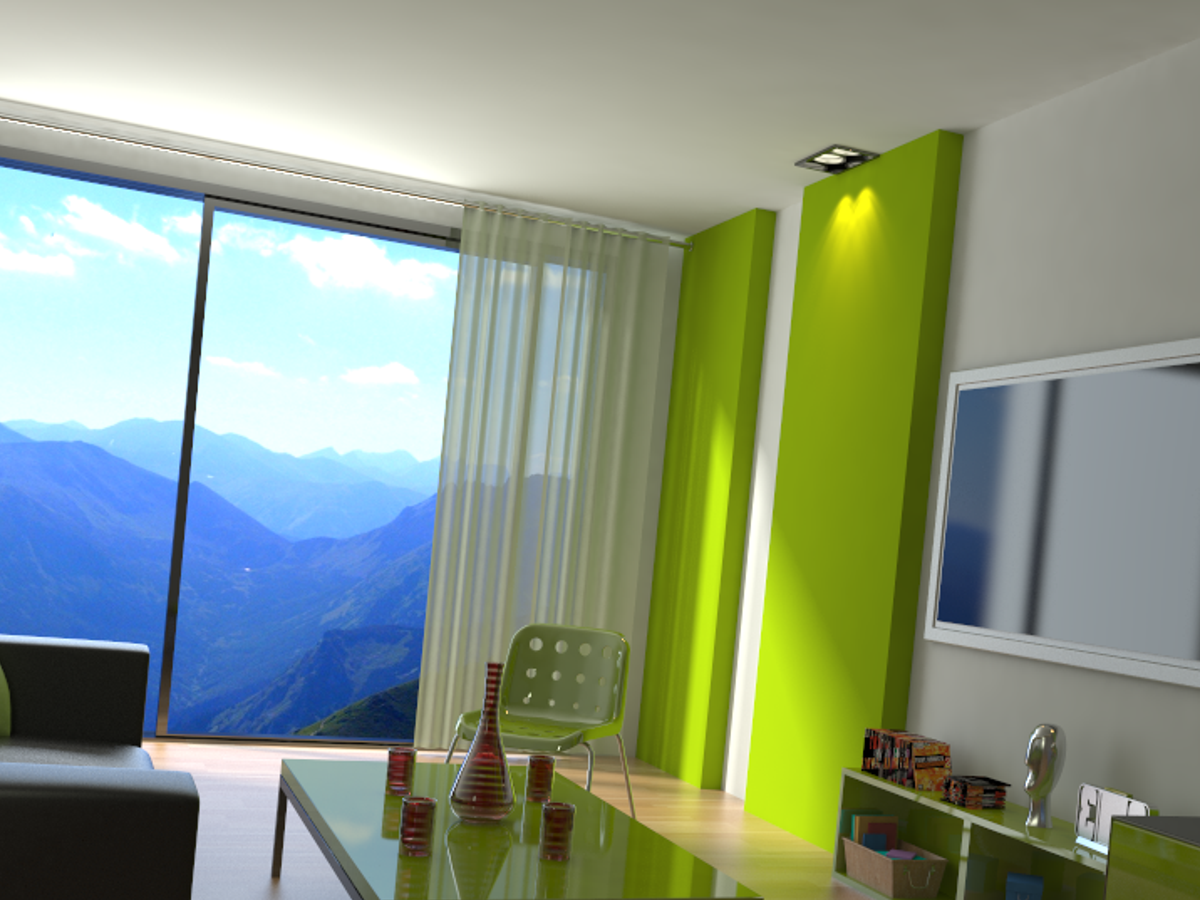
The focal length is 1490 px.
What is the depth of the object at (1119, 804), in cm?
393.8
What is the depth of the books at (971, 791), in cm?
456.9
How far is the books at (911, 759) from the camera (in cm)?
493.9
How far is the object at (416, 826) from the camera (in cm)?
329.0
